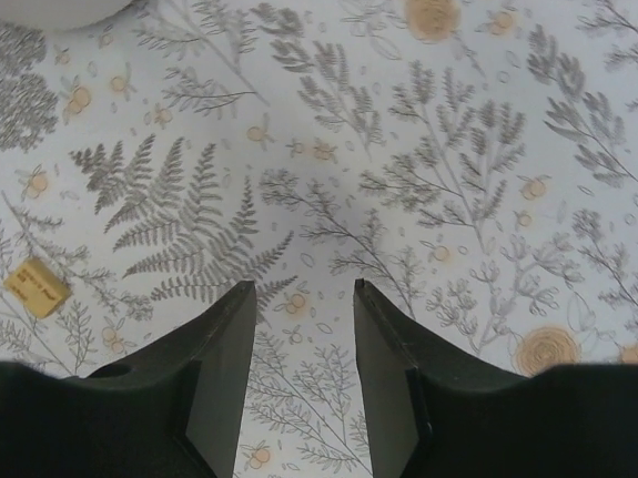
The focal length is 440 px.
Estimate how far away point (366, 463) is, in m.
0.288
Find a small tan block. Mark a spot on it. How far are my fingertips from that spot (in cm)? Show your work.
Where the fingertips would meet: pixel (303, 290), depth ~ 14.9 cm
Small tan block: pixel (37, 287), depth ~ 26.5 cm
Forward = object depth - fingertip depth = 26.5 - 14.9 = 11.6 cm
Right of the fingertips ~ -16.5 cm
Down from the fingertips ~ 1.4 cm
Total distance = sqrt(forward**2 + right**2 + down**2) = sqrt(11.6**2 + (-16.5)**2 + 1.4**2) = 20.2 cm
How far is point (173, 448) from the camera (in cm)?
6.2
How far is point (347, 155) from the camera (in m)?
0.263
